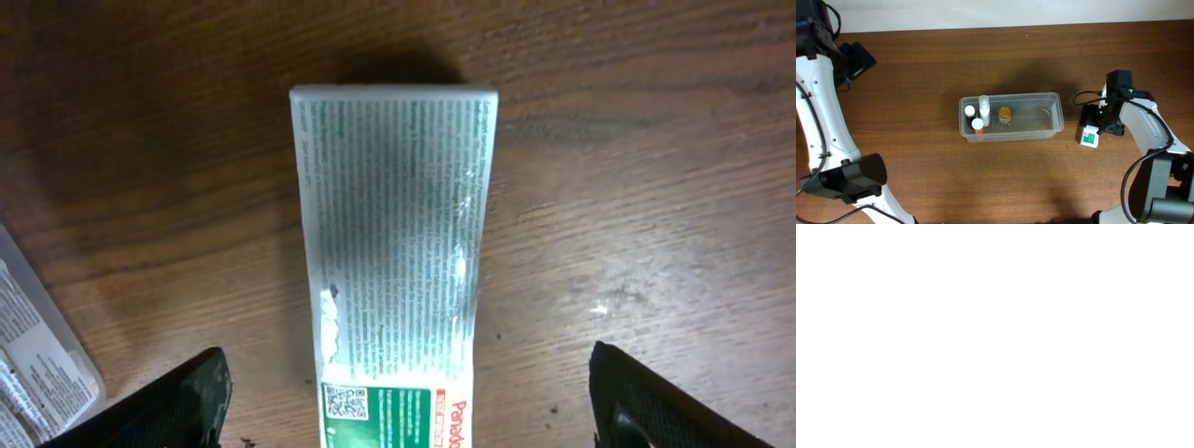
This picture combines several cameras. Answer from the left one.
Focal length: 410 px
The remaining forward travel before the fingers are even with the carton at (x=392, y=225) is 2.4 centimeters.
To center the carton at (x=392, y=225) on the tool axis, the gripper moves 0.0 centimeters left and 2.7 centimeters up.
